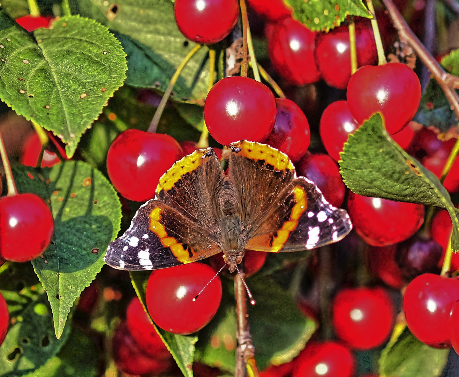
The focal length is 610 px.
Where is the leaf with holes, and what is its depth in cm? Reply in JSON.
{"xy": [73, 231], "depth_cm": 14.4}
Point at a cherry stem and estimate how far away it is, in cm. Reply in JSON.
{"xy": [211, 78], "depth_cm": 15.3}
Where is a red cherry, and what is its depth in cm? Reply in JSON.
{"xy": [384, 219], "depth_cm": 14.8}
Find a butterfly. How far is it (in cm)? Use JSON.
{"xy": [227, 212], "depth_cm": 15.6}
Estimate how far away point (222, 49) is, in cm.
15.6
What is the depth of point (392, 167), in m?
0.13
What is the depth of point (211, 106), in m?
0.13
